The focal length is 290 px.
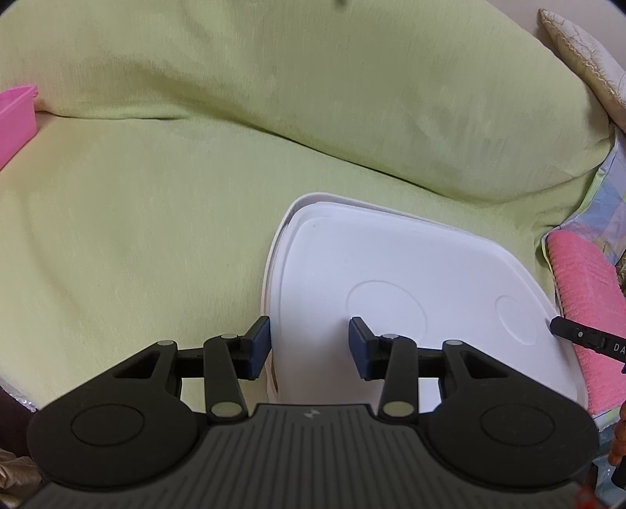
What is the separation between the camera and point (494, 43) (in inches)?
13.25

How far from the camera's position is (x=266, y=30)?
0.377 m

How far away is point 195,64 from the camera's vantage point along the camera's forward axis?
0.419m

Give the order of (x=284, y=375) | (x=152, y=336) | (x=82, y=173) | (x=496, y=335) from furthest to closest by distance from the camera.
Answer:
(x=82, y=173)
(x=152, y=336)
(x=496, y=335)
(x=284, y=375)

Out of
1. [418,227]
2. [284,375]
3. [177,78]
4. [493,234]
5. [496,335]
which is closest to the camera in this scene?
[284,375]

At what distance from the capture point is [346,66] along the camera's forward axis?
41.1 centimetres

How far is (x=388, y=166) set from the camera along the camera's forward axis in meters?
0.561

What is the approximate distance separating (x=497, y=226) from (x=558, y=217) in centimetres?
21.3

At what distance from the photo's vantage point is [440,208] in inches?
22.63

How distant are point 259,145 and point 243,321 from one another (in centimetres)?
35.6

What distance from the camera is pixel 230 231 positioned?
1.294 ft

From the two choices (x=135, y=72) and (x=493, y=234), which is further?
(x=493, y=234)

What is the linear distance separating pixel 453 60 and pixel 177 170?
1.655 ft

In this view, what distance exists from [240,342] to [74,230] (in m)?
0.380

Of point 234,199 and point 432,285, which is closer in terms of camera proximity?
point 432,285

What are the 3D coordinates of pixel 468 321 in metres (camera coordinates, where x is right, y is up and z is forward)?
(0.111, -0.047, 0.187)

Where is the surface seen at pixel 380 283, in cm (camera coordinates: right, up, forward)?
(4.3, -1.8, 18.7)

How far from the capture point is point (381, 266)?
0.645 ft

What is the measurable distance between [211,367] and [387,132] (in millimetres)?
519

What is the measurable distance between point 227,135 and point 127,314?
394mm

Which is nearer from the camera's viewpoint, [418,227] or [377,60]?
[418,227]

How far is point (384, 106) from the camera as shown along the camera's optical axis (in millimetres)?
458

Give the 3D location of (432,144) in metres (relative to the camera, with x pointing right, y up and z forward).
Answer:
(0.225, 0.214, 0.498)
